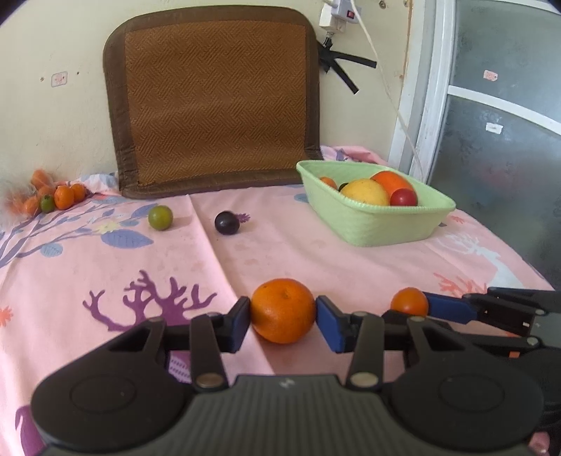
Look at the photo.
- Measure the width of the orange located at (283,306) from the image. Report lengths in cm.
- 3.6 cm.
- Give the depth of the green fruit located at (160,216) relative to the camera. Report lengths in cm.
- 24.6 cm.
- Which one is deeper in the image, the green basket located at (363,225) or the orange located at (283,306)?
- The green basket.
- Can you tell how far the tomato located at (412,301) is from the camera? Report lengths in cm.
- 16.3 cm.
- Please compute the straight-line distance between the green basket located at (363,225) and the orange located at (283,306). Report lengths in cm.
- 13.8 cm.
